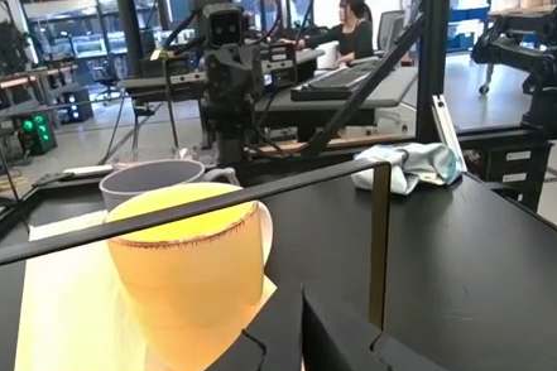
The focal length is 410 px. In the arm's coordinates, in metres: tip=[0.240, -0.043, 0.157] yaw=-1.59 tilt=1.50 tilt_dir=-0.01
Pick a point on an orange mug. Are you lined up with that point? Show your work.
Orange mug: pixel (187, 273)
Spot straight below the gripper: below the image
Gap right in the image: about -0.052 m
Gap up in the image: about 0.086 m
Image right, in the arm's axes = (cos(yaw), sin(yaw)) = (cos(-1.59), sin(-1.59)) = (-0.019, -1.000)
Image up, in the arm's axes = (-sin(yaw), cos(yaw)) = (1.000, -0.019)
Move = gap right * image right + gap up * image up = -0.052 * (-0.019, -1.000) + 0.086 * (1.000, -0.019) = (0.087, 0.050) m
Target = tip + move = (0.240, -0.043) + (0.087, 0.050) = (0.327, 0.007) m
Distance to move = sqrt(0.087^2 + 0.050^2) = 0.100 m
Lined up (within 0.02 m)? 0.100 >= 0.02, so no
